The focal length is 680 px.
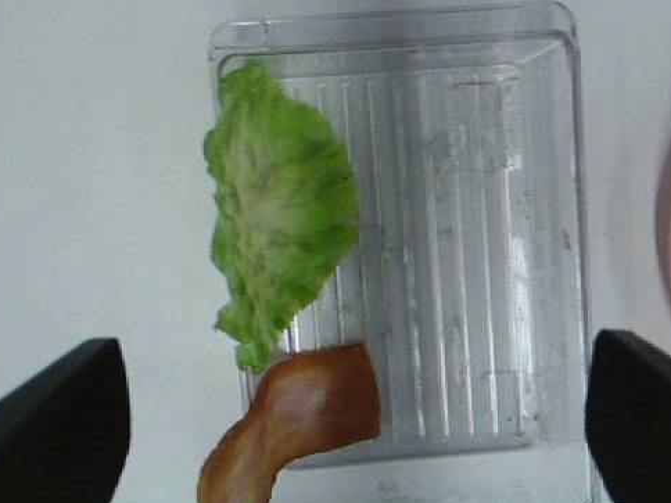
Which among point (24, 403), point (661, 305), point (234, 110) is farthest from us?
point (661, 305)

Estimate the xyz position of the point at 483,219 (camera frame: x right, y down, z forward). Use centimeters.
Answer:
(6.5, -1.4, 30.1)

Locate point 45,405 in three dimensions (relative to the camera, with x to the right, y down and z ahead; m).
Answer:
(-0.039, 0.020, 0.095)

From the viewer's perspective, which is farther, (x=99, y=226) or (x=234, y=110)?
(x=99, y=226)

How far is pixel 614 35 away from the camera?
29.1cm

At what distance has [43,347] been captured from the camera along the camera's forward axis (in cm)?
30.3

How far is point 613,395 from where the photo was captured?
0.11 metres

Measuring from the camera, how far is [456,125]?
29.4 cm

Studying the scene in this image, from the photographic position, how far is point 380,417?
12.35 inches

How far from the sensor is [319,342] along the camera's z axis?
0.31m

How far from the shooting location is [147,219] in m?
0.30

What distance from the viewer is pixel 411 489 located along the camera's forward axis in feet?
1.05

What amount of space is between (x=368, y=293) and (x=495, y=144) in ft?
0.28

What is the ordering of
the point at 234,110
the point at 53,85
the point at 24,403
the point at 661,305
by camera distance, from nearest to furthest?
the point at 24,403, the point at 234,110, the point at 53,85, the point at 661,305

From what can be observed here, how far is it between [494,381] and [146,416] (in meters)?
0.15

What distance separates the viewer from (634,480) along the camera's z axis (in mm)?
106

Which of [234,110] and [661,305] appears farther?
[661,305]

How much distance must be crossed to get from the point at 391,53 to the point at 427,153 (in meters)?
0.05

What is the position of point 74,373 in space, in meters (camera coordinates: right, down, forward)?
(-0.038, 0.018, 0.104)

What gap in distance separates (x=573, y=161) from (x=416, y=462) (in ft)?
0.50

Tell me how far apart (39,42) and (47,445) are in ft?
0.77

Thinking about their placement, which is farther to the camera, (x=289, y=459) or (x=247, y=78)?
(x=289, y=459)

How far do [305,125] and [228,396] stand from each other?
124mm
